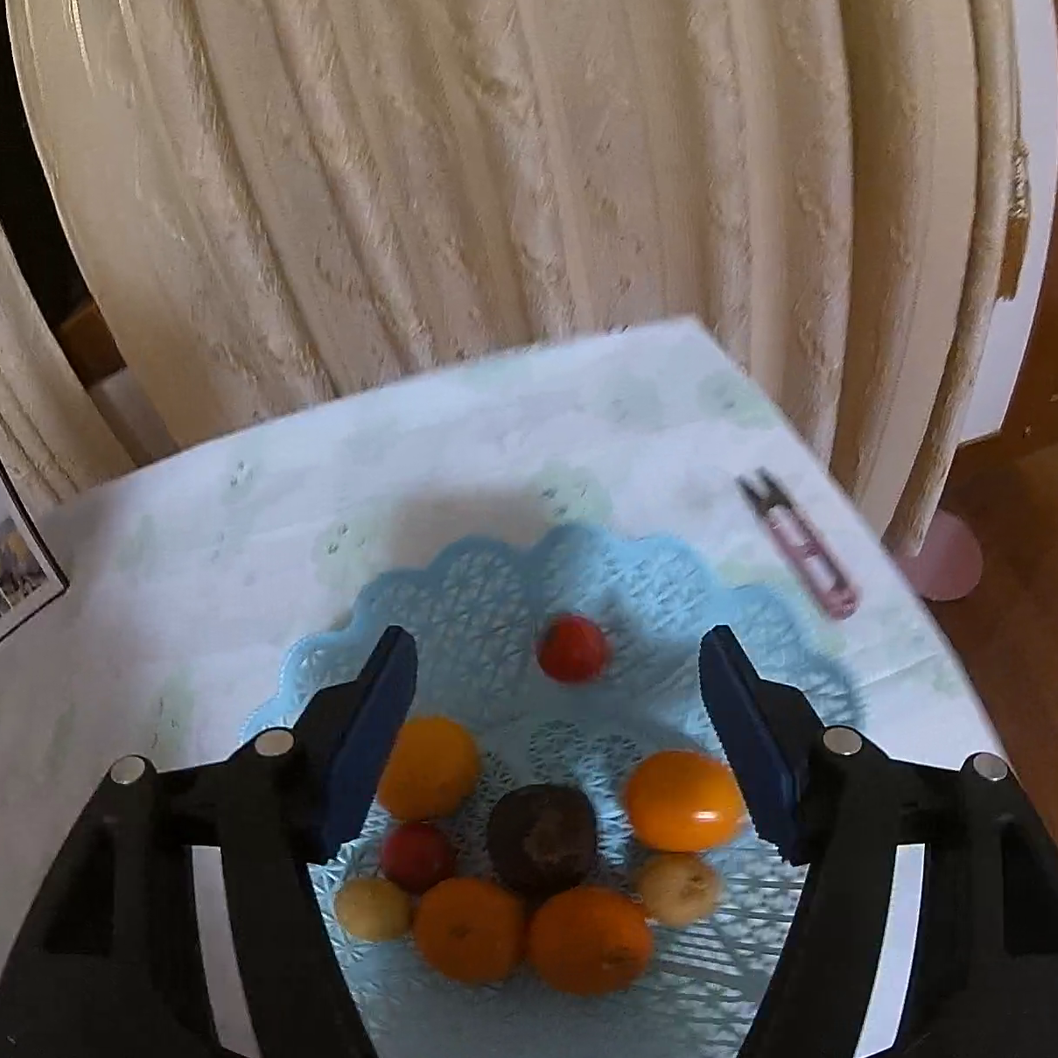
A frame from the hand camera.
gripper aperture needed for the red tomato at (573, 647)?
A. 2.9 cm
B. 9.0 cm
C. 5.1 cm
A.

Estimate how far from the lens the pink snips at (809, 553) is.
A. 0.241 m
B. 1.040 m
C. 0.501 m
A.

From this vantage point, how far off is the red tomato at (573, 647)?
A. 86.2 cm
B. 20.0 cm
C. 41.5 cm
B.

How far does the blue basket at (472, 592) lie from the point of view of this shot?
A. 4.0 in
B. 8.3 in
B.

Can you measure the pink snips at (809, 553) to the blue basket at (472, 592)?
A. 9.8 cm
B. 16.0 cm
B.

